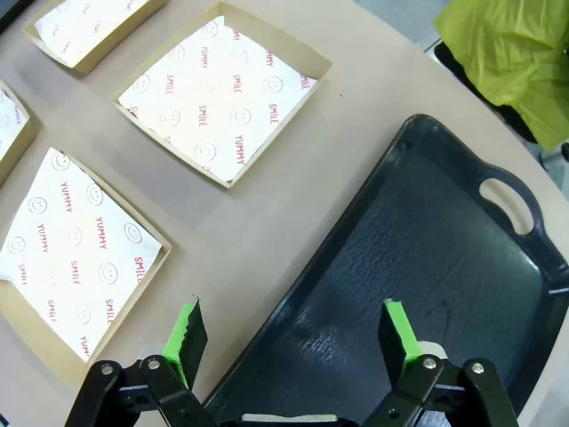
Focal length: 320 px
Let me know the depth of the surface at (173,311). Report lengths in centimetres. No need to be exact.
Approx. 23 cm
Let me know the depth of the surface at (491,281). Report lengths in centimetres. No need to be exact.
Approx. 27 cm
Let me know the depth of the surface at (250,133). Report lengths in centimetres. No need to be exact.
Approx. 27 cm
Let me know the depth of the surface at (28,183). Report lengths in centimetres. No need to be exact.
Approx. 23 cm
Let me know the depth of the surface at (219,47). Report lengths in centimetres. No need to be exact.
Approx. 28 cm
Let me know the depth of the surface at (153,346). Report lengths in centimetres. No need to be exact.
Approx. 23 cm
